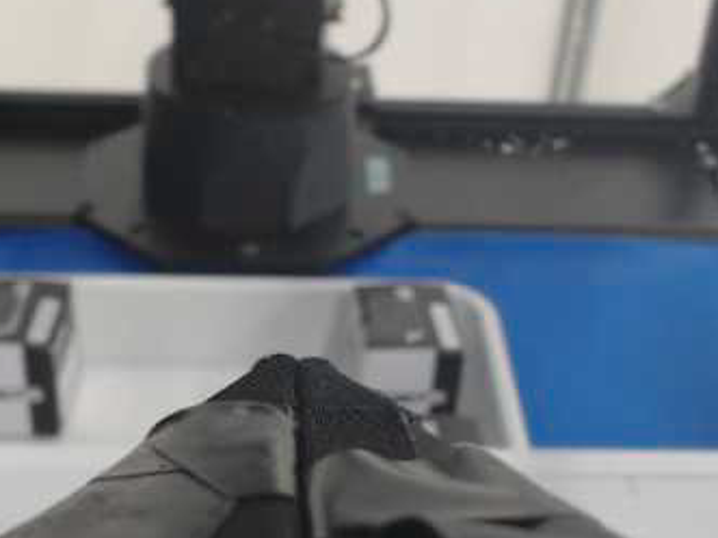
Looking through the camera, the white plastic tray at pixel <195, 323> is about 570 mm away.
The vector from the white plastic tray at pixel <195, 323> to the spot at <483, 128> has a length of 215 mm.
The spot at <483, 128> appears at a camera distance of 712 mm.
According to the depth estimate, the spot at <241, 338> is 573 mm from the camera.
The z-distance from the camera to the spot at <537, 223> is 645 mm.
